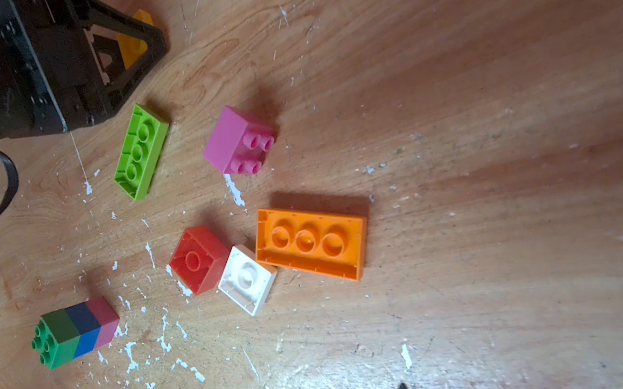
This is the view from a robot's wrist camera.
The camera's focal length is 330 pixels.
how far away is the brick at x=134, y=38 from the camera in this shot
It's roughly 0.229 meters from the lens.

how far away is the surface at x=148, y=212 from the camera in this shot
It's roughly 0.256 meters from the lens.

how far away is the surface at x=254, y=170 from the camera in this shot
It's roughly 0.209 meters from the lens.

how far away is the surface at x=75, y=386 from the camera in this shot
It's roughly 0.314 meters from the lens.

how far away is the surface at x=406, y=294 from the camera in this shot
It's roughly 0.181 meters from the lens.

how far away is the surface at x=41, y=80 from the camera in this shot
It's roughly 0.161 meters from the lens.

